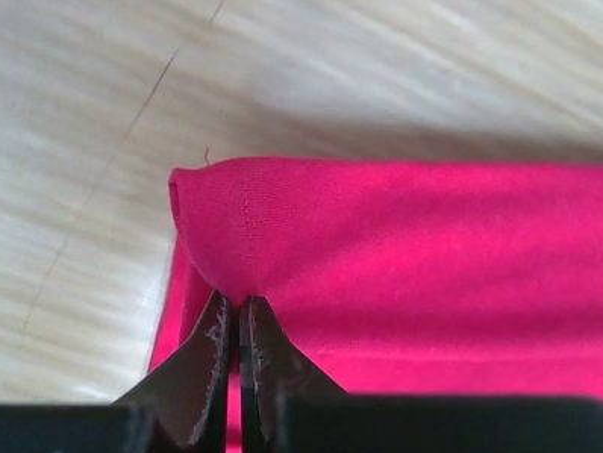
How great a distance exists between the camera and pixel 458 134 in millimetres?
195

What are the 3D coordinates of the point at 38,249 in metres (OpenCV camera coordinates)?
(-0.083, 0.007, 0.181)

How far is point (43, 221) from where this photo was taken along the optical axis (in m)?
0.178

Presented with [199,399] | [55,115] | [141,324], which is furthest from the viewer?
[141,324]

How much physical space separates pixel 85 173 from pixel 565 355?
0.172m

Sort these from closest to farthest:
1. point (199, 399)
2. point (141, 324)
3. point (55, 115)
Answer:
point (199, 399) → point (55, 115) → point (141, 324)

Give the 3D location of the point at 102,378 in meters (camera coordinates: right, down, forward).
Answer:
(-0.069, 0.053, 0.201)

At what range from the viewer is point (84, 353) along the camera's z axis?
0.196 m

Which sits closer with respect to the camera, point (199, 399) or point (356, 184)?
point (199, 399)

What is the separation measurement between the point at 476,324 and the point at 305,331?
0.058 meters

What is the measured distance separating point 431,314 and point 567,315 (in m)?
0.049

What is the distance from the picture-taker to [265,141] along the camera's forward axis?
18.3cm

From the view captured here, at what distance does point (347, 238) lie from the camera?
0.585ft

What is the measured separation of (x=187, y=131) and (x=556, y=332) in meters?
0.139

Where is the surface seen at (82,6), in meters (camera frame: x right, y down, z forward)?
(-0.060, -0.061, 0.160)

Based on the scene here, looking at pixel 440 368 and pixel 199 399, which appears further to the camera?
pixel 440 368

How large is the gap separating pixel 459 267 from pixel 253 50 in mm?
92

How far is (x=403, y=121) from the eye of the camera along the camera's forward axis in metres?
0.190

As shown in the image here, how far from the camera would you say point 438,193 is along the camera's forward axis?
18.6 cm

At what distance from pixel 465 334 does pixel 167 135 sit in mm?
115

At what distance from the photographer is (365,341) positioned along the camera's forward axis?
0.626ft

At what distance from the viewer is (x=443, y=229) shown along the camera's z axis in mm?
187

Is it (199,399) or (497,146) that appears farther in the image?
(497,146)
